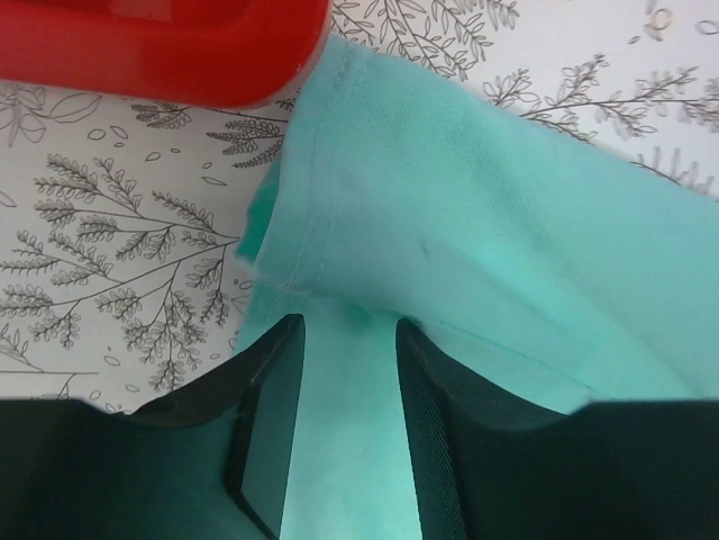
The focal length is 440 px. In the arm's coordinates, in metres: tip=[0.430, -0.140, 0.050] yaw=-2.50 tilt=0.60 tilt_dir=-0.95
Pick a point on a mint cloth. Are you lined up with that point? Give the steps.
Mint cloth: at (557, 267)
Spot straight below the gripper: (346, 307)
Error right in the image ≈ 0.078 m
Error up in the image ≈ 0.017 m
Image right, in the arm's axes = (cos(yaw), sin(yaw)) = (cos(-2.50), sin(-2.50)) = (-0.801, -0.598)
Image up, in the arm's axes = (-sin(yaw), cos(yaw)) = (0.598, -0.801)
Move = error right × image right + error up × image up = 0.078 × (-0.801, -0.598) + 0.017 × (0.598, -0.801) = (-0.052, -0.060) m
Goal = tip + move = (0.430, -0.140) + (-0.052, -0.060) = (0.378, -0.200) m
Length of the move = √((-0.052)² + (-0.060)²) = 0.079 m
Lined up (within 0.02 m)? 0.079 ≥ 0.02, so no
